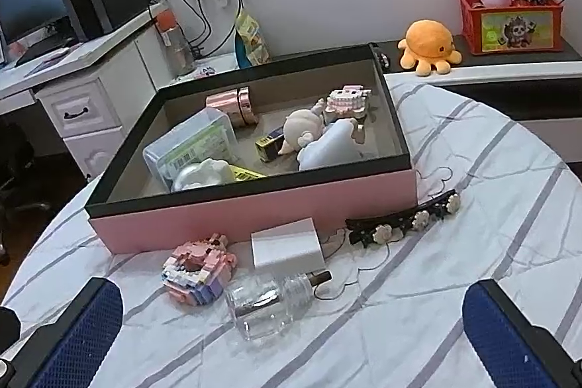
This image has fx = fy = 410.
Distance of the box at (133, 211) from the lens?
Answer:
327 millimeters
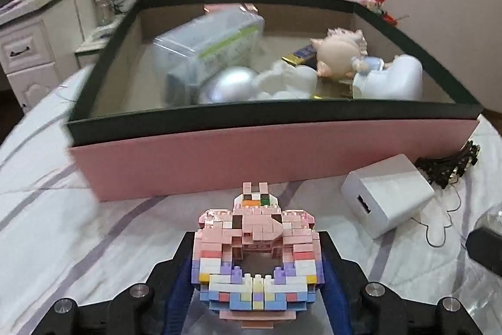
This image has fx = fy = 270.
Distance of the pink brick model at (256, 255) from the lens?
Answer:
100 millimeters
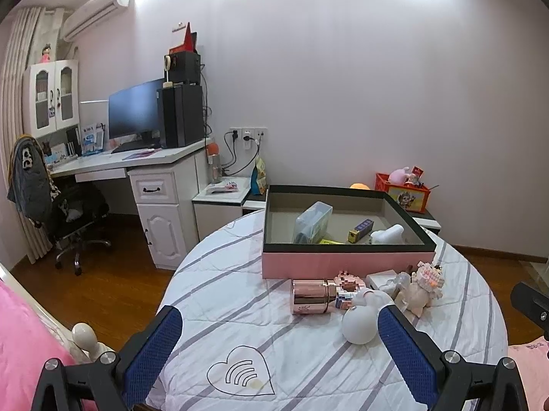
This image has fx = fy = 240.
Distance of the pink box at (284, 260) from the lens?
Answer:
326 millimeters
